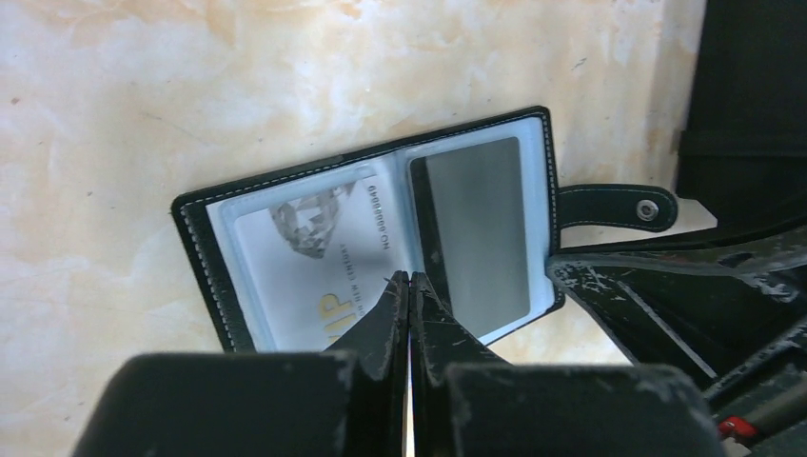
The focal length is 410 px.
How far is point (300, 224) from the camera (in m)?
0.15
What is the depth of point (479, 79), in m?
0.17
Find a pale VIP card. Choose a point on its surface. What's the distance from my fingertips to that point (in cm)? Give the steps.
Where the fingertips would meet: pixel (410, 282), depth ≈ 14.9 cm
Pale VIP card: pixel (321, 245), depth ≈ 15.2 cm
Forward = object depth - fingertip depth = 15.2 - 14.9 = 0.3 cm
Right of the fingertips ≈ -3.3 cm
Down from the fingertips ≈ -1.3 cm
Total distance = √(forward² + right² + down²) = √(0.3² + (-3.3)² + (-1.3)²) = 3.6 cm
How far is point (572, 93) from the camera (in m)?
0.20
